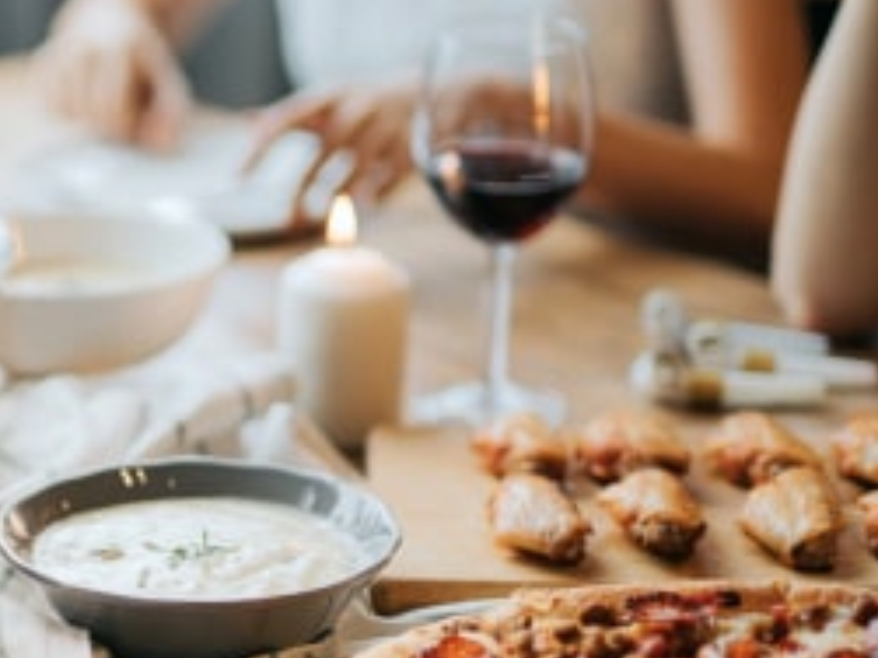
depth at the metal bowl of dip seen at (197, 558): 1517 mm.
